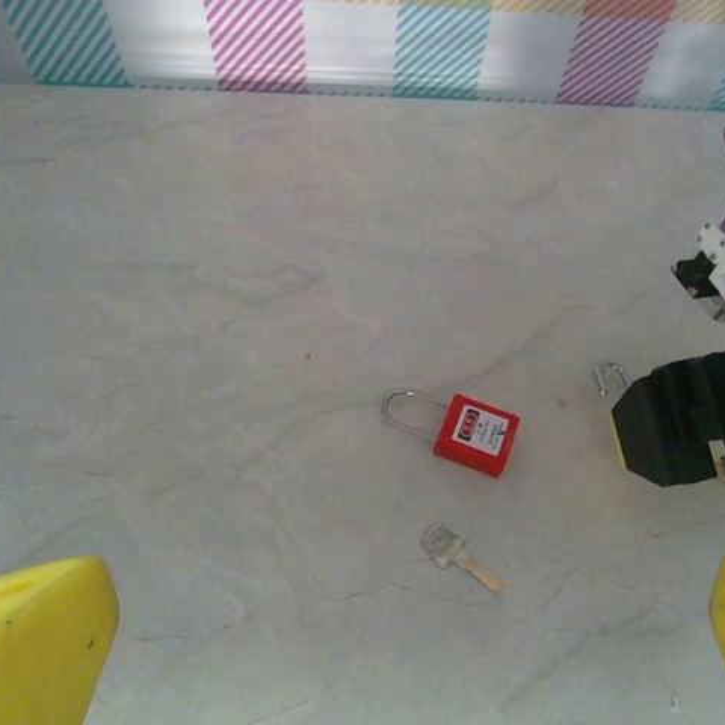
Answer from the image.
When the red padlock @ <478, 435> is dragged toward the photo's centre, which side of it trails, right or left? Right
Which half of the photo, left or right, would you crop off to keep the red padlock @ <478, 435>? Left
